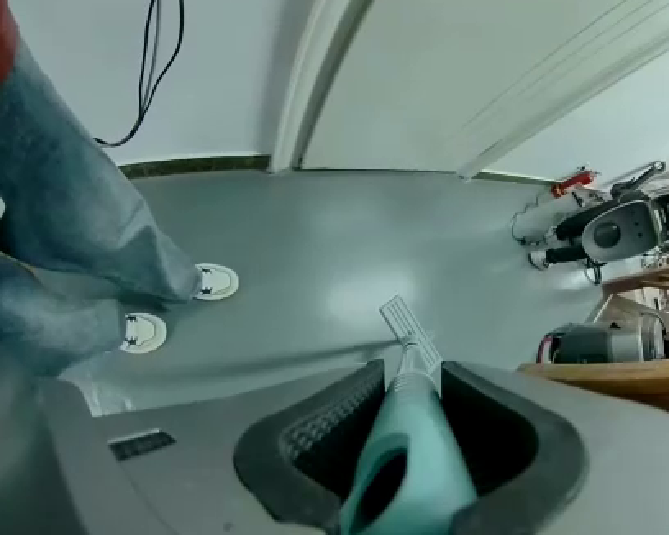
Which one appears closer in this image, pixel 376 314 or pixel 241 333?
pixel 241 333

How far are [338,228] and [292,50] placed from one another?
2.508 feet

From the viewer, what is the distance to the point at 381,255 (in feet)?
3.998

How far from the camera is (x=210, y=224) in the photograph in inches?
40.52

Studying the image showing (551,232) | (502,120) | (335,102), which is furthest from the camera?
(551,232)

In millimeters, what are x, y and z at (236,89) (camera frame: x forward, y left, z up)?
(676, 338, 534)

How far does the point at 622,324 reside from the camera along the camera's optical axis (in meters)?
0.927

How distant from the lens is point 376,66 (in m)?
0.611

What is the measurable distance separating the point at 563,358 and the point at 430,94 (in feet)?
6.099

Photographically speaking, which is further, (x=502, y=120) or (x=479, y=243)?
(x=479, y=243)

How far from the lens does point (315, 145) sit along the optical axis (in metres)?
0.995

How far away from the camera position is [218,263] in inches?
39.80

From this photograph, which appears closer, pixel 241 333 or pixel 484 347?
pixel 241 333

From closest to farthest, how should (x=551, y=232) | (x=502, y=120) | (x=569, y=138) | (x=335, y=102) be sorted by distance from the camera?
(x=335, y=102) < (x=502, y=120) < (x=569, y=138) < (x=551, y=232)

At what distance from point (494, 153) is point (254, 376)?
5.589 ft

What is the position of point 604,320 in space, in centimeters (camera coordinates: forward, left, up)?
(153.1, -257.2, -65.7)

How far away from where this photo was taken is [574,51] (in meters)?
0.422

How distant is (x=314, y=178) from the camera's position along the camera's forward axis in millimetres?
1203

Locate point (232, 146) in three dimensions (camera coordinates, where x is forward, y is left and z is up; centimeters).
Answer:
(95.1, 43.6, 46.7)

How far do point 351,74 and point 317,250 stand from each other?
2.355 feet

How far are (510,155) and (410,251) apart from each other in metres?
1.024

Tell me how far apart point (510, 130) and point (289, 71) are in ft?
3.824

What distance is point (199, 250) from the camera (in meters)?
0.998
